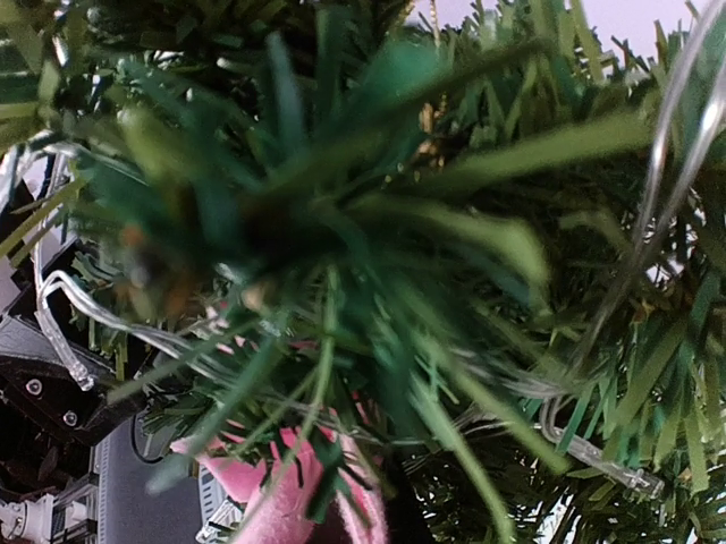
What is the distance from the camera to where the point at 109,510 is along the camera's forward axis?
54.0cm

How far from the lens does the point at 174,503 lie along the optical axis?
0.467 metres

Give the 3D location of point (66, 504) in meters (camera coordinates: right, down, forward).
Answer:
(-0.713, 0.564, 0.611)

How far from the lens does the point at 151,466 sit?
1.783 feet

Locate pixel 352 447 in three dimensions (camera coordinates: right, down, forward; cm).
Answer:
(-0.2, 3.6, 7.2)

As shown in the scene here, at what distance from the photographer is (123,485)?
560 millimetres

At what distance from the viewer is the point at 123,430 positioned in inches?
25.82

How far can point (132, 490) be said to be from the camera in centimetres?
53.6

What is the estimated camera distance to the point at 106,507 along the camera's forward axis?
550 mm

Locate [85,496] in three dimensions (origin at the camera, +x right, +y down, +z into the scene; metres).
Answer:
(-0.632, 0.516, 0.610)

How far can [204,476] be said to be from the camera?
46.7 centimetres

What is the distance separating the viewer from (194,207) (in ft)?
0.155

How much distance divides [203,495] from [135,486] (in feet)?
0.720
